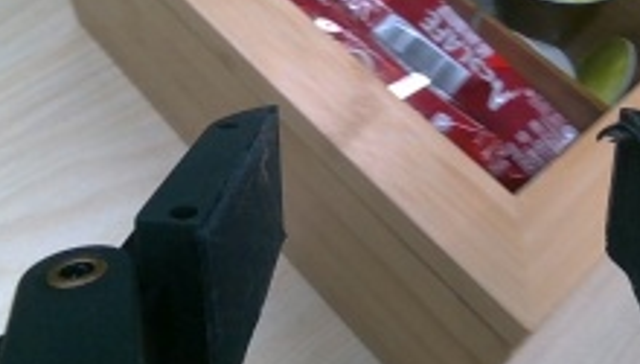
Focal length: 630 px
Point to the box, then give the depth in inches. 216,68, 7.4 in
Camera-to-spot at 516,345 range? approximately 5.4 in
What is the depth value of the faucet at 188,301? not in view
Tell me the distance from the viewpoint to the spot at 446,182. approximately 5.9 in
